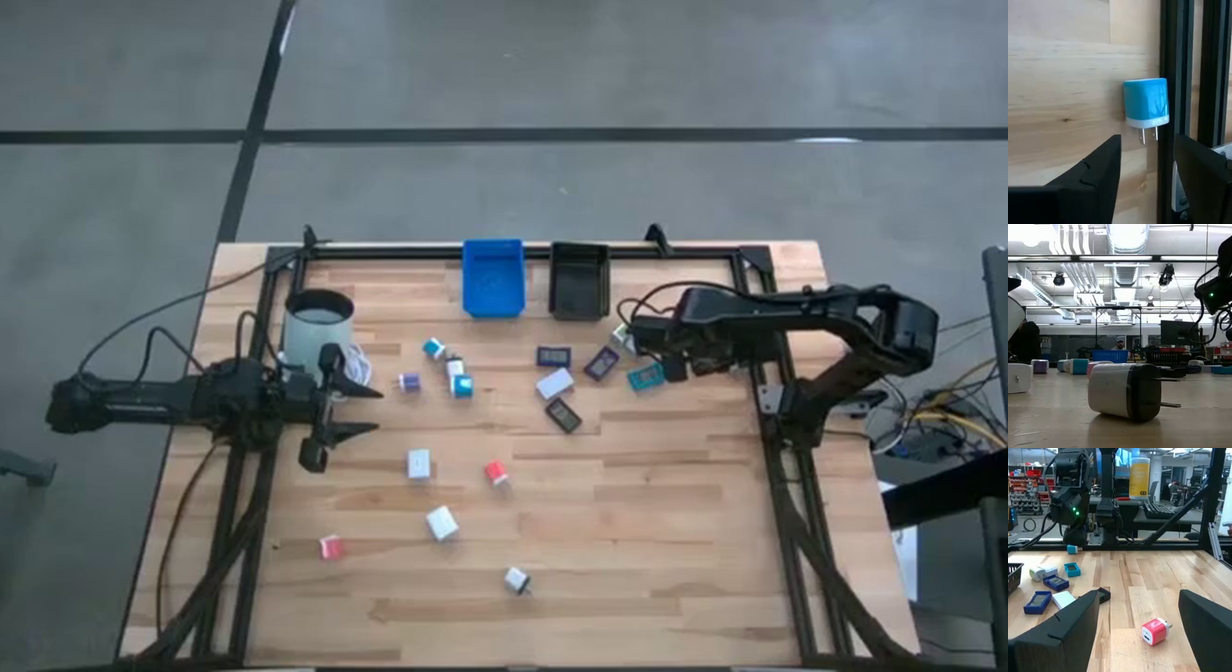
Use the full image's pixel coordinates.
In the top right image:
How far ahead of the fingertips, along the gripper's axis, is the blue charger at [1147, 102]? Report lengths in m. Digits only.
0.05
